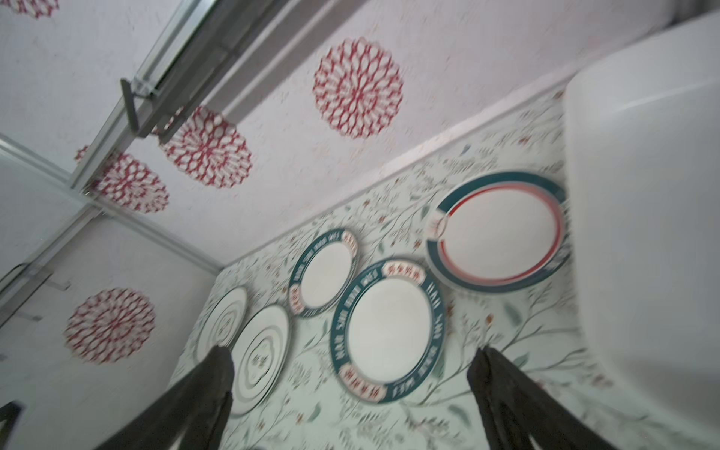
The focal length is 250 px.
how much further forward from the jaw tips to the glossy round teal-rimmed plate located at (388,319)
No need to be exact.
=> That'd be 21 cm.
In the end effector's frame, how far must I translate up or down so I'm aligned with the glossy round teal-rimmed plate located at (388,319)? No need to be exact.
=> Move 20 cm down.
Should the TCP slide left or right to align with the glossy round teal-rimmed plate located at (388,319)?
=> Right!
